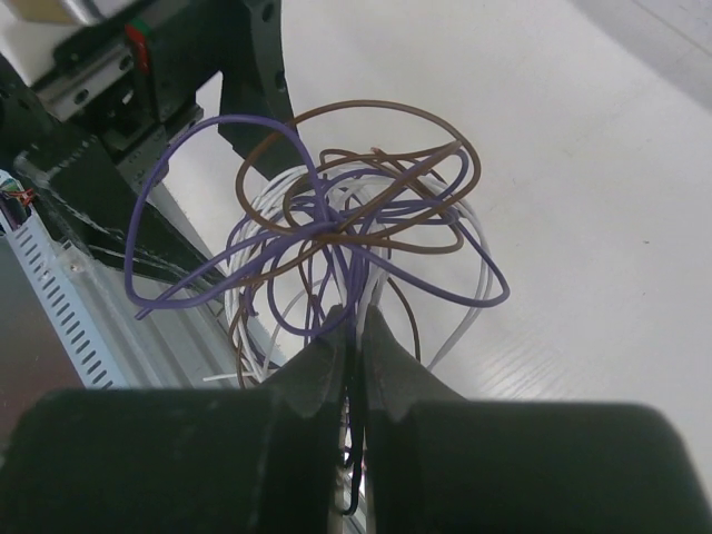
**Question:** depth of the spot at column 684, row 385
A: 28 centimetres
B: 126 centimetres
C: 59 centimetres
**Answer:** A

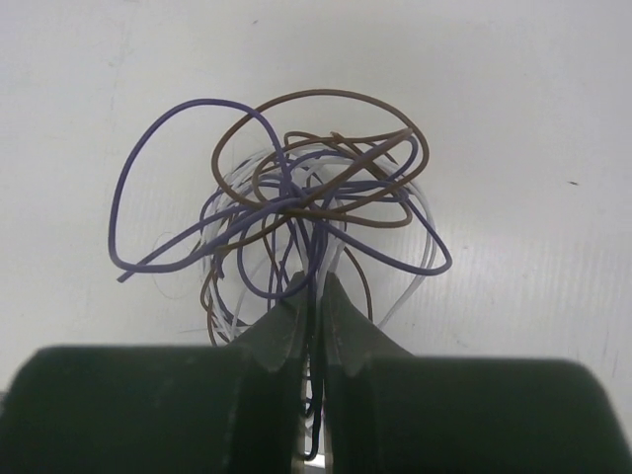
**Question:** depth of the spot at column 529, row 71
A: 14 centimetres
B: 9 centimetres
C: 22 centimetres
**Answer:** C

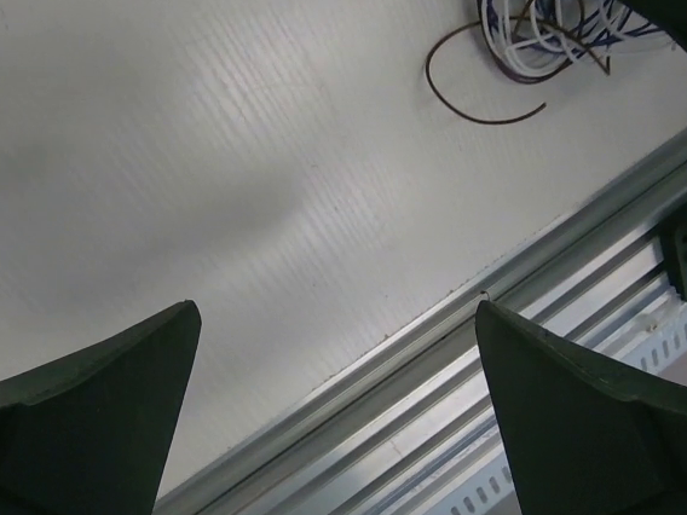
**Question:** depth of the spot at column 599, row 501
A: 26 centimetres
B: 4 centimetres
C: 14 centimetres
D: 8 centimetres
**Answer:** D

